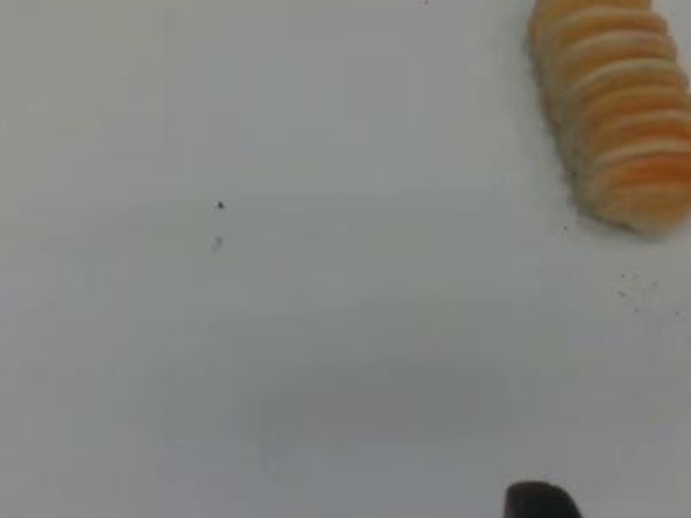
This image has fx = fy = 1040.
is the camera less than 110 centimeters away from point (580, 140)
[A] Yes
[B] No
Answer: [A] Yes
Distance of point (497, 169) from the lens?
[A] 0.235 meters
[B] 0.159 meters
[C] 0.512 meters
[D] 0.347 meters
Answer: [C] 0.512 meters
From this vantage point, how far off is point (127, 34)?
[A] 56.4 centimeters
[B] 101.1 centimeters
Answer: [A] 56.4 centimeters
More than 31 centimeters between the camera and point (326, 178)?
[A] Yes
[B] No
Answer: [A] Yes
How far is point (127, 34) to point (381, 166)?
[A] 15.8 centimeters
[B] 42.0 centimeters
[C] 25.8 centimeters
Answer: [A] 15.8 centimeters
